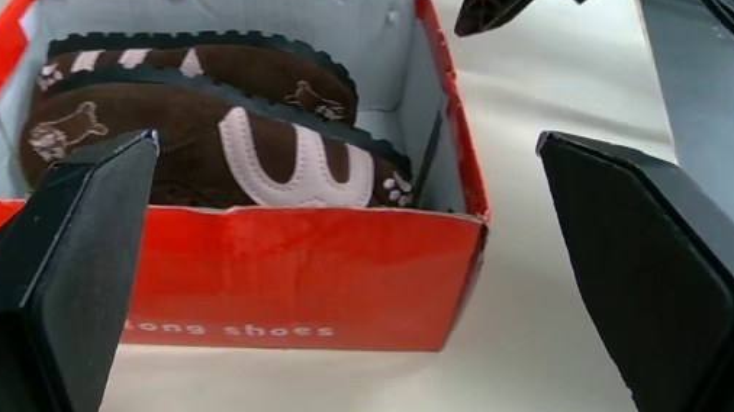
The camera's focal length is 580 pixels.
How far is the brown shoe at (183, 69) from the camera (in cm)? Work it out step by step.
True size ≈ 13.6 cm
Endpoints: (49, 61), (353, 81)
Apparent size = √((353 − 49)² + (81 − 61)²) = 305 px
Depth = focal length × true size ÷ apparent size = 580 × 13.6 ÷ 305 = 25.9 cm
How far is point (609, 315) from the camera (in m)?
0.080
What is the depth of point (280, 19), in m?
0.283
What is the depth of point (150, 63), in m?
0.239
